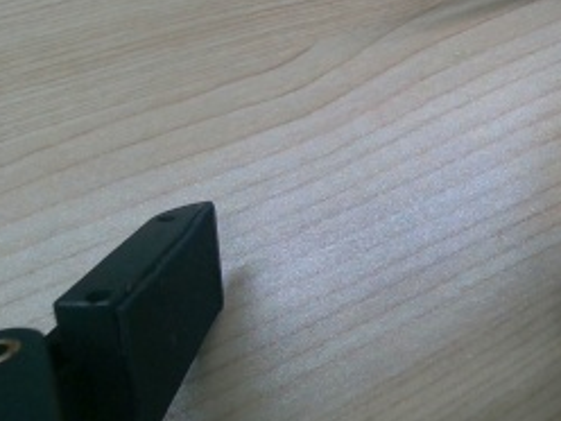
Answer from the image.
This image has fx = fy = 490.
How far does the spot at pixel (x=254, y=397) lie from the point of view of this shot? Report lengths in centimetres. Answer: about 9.6 centimetres
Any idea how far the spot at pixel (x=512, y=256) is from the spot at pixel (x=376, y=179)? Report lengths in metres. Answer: about 0.035 metres
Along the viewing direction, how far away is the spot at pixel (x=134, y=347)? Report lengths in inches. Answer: about 2.6 inches
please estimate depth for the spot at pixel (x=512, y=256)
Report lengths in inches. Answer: about 4.0 inches
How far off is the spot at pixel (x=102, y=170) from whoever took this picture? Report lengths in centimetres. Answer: about 12.6 centimetres
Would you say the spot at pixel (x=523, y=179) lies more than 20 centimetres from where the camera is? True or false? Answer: false
